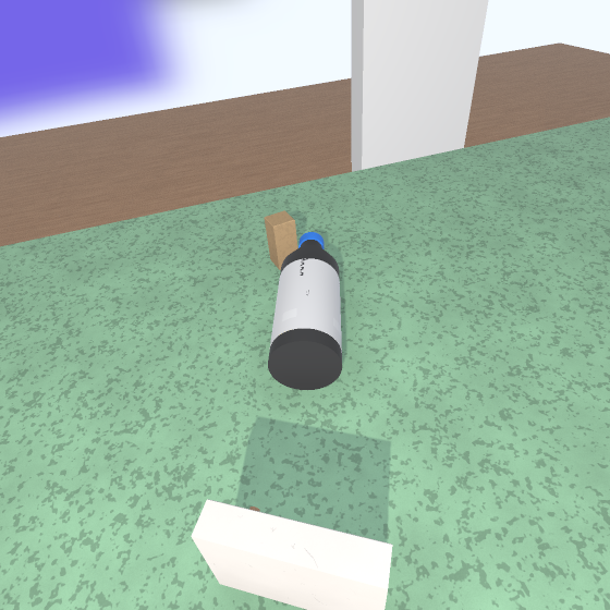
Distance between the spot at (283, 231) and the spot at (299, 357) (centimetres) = 19.4 cm
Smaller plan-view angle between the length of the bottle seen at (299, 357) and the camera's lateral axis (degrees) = 88°
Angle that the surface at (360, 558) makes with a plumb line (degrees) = 90°
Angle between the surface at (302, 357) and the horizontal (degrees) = 90°
